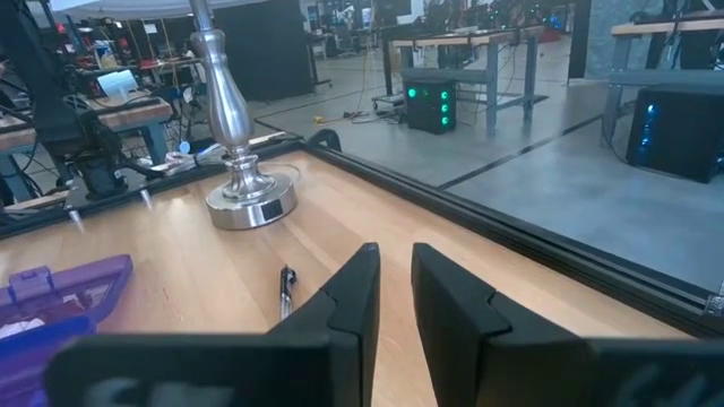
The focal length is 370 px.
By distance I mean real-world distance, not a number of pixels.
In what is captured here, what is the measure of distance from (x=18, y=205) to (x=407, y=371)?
0.718m

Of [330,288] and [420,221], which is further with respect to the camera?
[420,221]

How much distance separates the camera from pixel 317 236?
0.449 meters

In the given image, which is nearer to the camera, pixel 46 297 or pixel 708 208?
pixel 46 297

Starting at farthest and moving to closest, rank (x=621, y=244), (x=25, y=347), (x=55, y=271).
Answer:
(x=621, y=244)
(x=55, y=271)
(x=25, y=347)

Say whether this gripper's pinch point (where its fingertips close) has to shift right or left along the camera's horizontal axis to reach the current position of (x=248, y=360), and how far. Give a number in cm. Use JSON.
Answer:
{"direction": "left", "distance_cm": 2.1}

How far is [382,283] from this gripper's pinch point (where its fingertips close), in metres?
0.253

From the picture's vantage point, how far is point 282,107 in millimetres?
3804

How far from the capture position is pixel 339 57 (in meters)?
4.145

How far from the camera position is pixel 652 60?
2.551 meters

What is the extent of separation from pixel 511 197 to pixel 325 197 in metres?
1.769

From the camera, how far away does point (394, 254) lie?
0.394 m

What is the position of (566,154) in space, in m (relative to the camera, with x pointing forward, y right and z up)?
(2.501, 1.403, 0.325)

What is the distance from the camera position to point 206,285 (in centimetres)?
38.8

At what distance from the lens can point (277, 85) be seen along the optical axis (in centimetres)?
387.8

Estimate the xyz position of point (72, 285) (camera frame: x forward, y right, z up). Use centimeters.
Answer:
(40.3, -32.1, -9.3)

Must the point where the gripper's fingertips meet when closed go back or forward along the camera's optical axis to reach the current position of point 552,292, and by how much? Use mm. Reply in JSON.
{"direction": "forward", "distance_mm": 205}

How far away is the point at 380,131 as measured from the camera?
343.0 centimetres

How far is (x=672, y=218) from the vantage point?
169.9 centimetres

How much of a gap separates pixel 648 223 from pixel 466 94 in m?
2.098

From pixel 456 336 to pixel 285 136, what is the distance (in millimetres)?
775

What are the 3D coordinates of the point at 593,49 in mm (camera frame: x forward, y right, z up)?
(3541, 2259, 1489)

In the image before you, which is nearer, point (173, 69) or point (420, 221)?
point (420, 221)

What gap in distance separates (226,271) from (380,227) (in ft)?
0.603

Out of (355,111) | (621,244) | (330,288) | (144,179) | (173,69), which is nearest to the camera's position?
(330,288)

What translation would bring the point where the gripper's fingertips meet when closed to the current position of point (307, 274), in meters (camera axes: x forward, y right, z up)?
(0.274, -0.068, -0.057)

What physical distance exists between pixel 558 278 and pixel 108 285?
469mm
